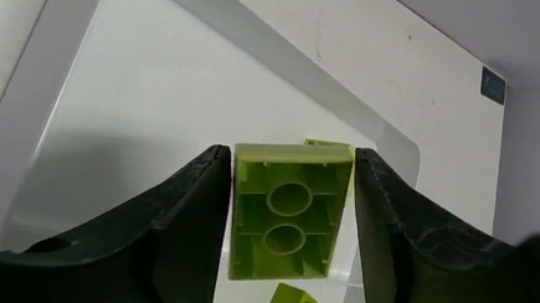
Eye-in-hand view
Report the depth value at the held lime brick at (291, 216). Answer in metres.
Answer:
0.146m
